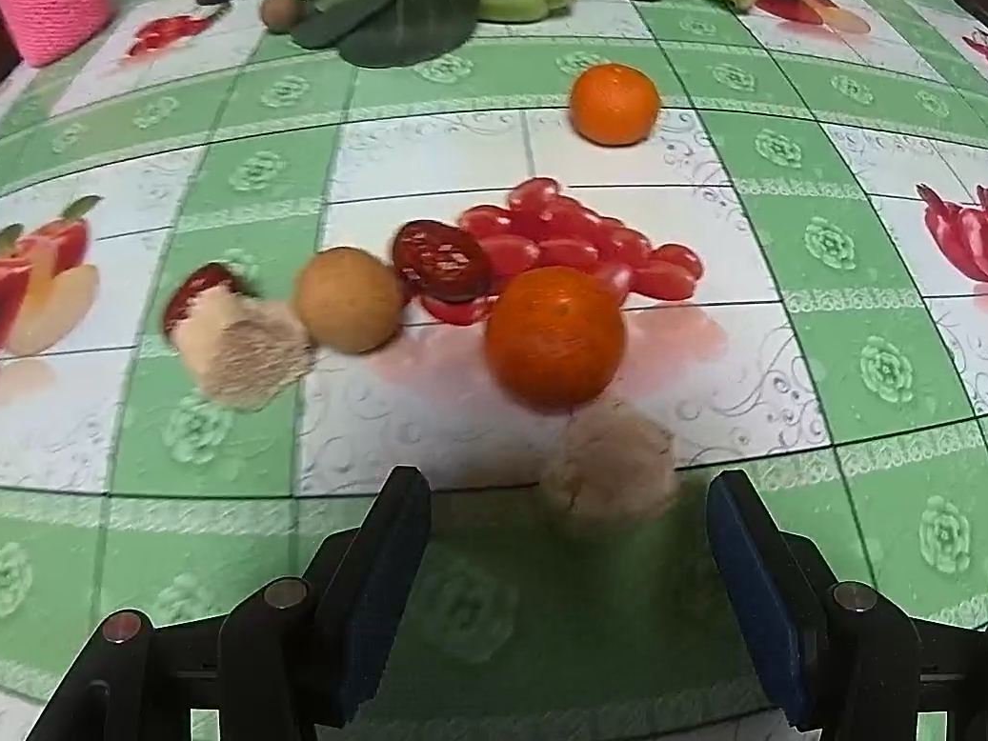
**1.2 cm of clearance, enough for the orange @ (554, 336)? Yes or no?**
no

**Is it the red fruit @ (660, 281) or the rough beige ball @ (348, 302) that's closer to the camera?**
the rough beige ball

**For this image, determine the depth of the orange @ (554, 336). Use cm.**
approximately 12.5 cm

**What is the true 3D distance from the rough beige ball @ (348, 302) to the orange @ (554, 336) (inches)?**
approximately 2.0 in

